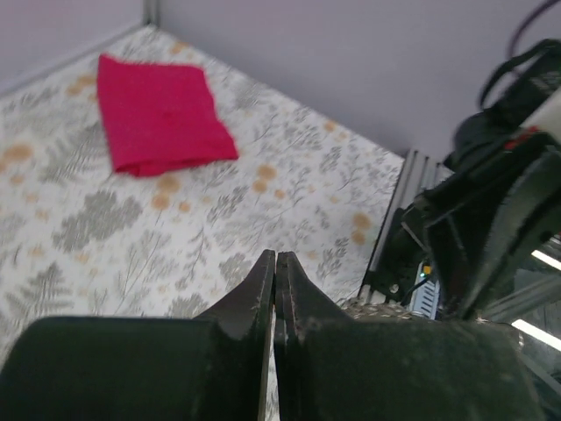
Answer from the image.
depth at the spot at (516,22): 582 mm
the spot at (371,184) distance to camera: 713 mm
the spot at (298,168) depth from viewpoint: 684 mm
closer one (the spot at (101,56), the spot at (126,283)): the spot at (126,283)
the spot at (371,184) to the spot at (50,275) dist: 579 mm
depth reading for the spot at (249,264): 536 mm
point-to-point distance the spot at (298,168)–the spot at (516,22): 455 mm
